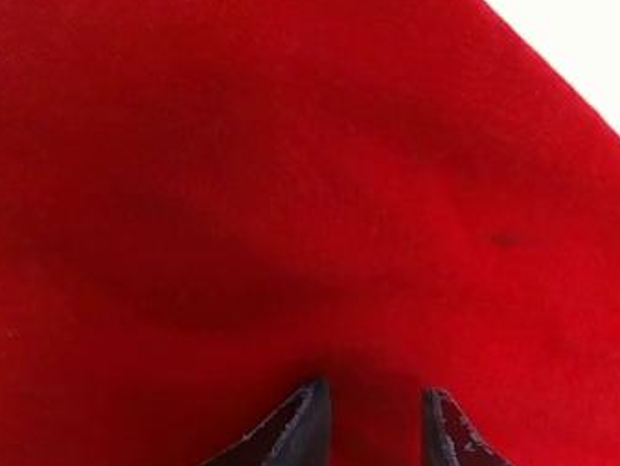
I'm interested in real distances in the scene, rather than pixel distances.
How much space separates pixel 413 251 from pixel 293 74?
0.044 m

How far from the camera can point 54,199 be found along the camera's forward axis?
12.8 cm

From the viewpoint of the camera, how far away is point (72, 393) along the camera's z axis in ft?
0.437

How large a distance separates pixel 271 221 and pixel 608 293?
0.091 m

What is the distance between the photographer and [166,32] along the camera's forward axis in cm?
13.2

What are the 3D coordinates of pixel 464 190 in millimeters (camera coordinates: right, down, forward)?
(34, -9, 157)

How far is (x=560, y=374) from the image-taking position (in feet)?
0.570

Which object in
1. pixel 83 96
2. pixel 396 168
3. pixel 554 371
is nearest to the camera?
pixel 83 96

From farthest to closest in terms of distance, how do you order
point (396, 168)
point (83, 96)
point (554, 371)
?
point (554, 371) > point (396, 168) > point (83, 96)

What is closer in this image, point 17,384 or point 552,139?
point 17,384

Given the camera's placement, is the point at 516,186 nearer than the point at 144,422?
No

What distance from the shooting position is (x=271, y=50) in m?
0.139

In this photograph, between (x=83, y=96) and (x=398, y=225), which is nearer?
(x=83, y=96)

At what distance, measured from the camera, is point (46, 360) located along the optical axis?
0.131 metres

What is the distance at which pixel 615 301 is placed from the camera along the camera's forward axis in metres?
0.176

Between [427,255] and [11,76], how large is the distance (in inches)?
3.32

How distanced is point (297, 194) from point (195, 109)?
0.079ft

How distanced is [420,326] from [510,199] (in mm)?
36

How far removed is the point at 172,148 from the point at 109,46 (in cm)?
1.9

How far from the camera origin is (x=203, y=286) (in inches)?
5.47

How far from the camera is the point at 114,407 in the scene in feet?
0.448

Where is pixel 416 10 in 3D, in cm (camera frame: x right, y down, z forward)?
(2.2, -4.4, 14.7)

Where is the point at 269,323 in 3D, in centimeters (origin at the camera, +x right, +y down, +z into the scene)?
(-0.8, 1.8, 14.5)
